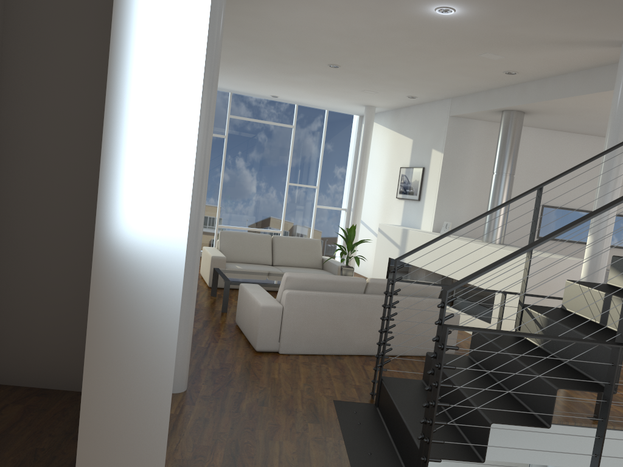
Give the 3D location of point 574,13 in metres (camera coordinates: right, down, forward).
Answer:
(1.59, -1.42, 3.26)

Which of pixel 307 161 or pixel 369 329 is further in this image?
pixel 307 161

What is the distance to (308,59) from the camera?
17.2 feet

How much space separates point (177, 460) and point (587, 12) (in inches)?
131

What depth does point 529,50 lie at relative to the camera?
4.10 meters

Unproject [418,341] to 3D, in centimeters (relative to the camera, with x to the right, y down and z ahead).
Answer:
(82, 71, 410)

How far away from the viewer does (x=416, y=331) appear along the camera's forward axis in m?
4.08

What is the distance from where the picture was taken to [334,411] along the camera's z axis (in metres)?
2.87

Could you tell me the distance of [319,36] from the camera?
4.42 meters

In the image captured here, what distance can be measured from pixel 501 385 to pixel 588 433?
0.99 meters

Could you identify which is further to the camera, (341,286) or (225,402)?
(341,286)

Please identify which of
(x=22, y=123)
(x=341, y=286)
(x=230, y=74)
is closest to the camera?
(x=22, y=123)

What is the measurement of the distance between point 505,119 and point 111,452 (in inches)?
213

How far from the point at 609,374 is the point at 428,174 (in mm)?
4667

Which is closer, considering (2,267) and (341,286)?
(2,267)

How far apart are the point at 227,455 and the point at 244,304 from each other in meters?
1.88

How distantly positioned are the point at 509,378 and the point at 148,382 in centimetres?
210

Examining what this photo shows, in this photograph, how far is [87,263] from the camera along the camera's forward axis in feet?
8.75

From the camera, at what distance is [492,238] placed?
5558 millimetres

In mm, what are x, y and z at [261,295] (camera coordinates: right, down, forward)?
(-362, 353, 3943)

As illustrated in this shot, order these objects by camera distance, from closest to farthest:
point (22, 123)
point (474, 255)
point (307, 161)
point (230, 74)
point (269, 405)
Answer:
point (22, 123) < point (269, 405) < point (474, 255) < point (230, 74) < point (307, 161)

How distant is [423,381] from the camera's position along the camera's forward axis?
9.95 feet

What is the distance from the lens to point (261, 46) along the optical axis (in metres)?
4.95
